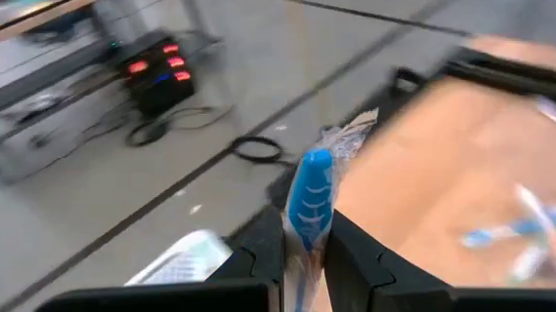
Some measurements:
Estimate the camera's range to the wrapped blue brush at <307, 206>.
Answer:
8.3 centimetres
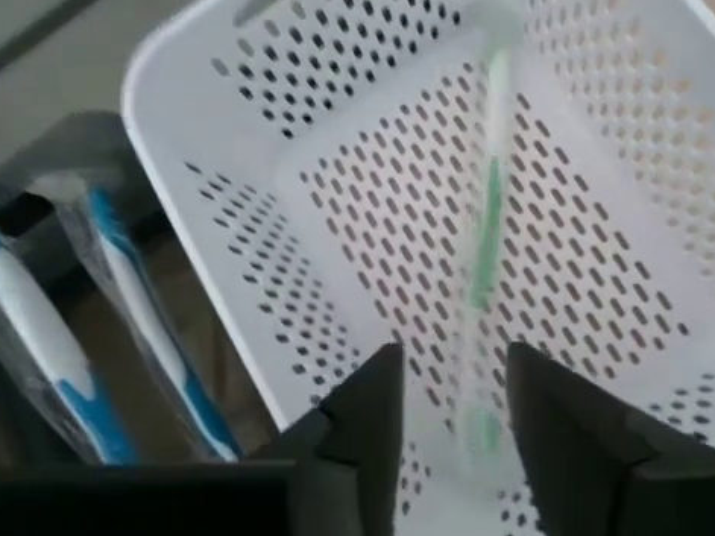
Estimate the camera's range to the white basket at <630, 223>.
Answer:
18.7 centimetres
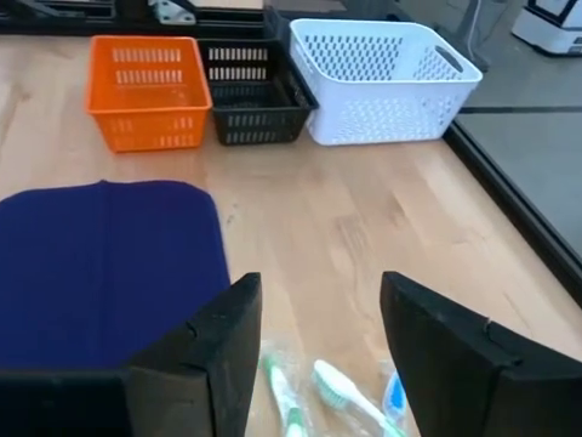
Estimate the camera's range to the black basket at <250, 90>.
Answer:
50.6 centimetres
